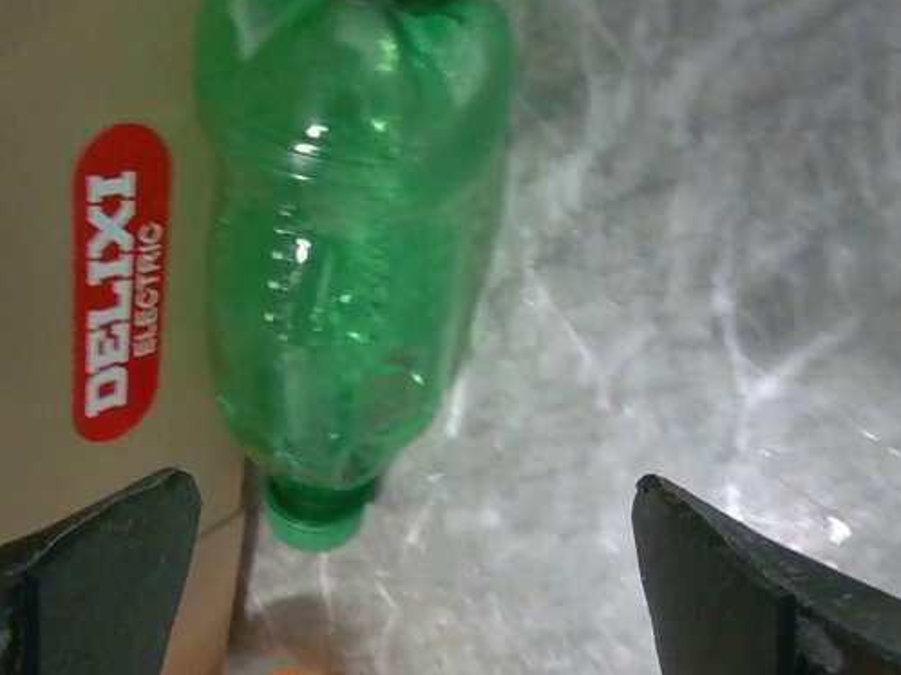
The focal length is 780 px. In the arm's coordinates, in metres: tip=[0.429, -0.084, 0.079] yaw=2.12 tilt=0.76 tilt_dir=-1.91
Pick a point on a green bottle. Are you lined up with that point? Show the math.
Green bottle: at (353, 62)
Where the gripper would land if lowered vertically: (552, 393)
Gap right in the picture ~ -0.015 m
Gap up in the picture ~ 0.076 m
Picture right, in the arm's axes = (cos(yaw), sin(yaw)) = (cos(2.12), sin(2.12)) = (-0.522, 0.853)
Picture up, in the arm's axes = (-sin(yaw), cos(yaw)) = (-0.853, -0.522)
Move = gap right * picture right + gap up * picture up = -0.015 * (-0.522, 0.853) + 0.076 * (-0.853, -0.522) = (-0.057, -0.052) m
New position = tip + move = (0.429, -0.084) + (-0.057, -0.052) = (0.372, -0.136) m
Length of the move = sqrt((-0.057)**2 + (-0.052)**2) = 0.077 m
Lined up (within 0.02 m)? 0.077 >= 0.02, so no
